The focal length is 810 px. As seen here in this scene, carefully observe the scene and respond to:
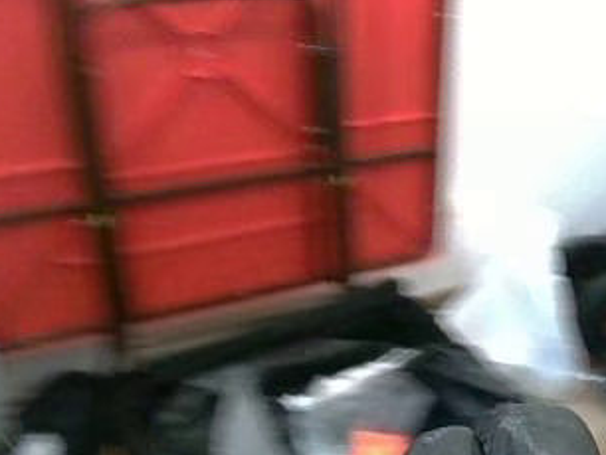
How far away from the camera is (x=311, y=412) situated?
1.071 metres

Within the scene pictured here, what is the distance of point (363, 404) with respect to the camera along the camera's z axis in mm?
1090

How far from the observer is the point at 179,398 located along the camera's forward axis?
1.065 meters

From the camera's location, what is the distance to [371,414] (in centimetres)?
109.2

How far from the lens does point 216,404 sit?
1.063 m

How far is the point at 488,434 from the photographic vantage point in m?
0.090
